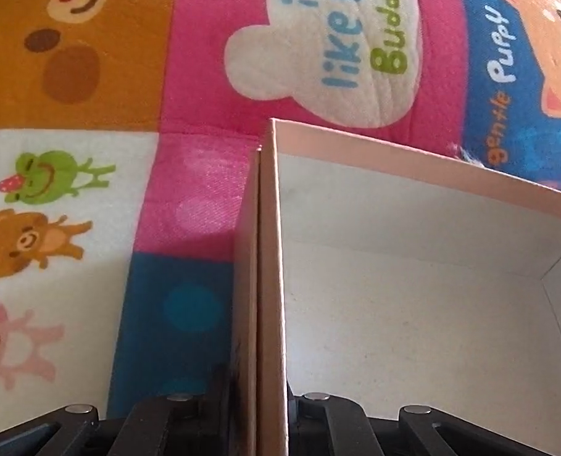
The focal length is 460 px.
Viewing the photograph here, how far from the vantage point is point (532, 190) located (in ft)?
0.665

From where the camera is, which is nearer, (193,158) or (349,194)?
(349,194)

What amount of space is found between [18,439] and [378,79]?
27.7 cm

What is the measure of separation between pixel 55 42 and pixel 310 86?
0.525 feet

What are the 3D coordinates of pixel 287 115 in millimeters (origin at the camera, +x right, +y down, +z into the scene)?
(5, -69, 278)

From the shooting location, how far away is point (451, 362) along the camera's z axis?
7.08 inches

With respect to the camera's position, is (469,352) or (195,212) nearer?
(469,352)

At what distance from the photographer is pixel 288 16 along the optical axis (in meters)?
0.269

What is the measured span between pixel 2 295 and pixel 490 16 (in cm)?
36.1

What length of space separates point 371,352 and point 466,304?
0.062 meters

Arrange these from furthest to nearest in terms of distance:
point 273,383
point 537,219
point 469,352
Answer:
point 537,219
point 469,352
point 273,383

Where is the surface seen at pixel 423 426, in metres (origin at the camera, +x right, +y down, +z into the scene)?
(0.029, 0.038, 0.081)

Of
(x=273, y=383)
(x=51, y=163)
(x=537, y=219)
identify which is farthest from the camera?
(x=51, y=163)

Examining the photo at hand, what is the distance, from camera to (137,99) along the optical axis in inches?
10.09

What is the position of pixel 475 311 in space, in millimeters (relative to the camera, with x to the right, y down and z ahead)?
(93, 38, 202)

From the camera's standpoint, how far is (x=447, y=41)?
28.9cm

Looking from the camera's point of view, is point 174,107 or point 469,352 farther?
point 174,107

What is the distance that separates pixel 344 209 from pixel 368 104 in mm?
116

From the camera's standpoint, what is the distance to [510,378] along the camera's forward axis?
0.181 metres

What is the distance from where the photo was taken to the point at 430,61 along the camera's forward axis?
0.287 metres

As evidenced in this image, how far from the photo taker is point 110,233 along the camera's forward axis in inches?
7.93

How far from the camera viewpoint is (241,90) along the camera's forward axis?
270 millimetres

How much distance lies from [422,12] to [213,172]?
18.7 cm
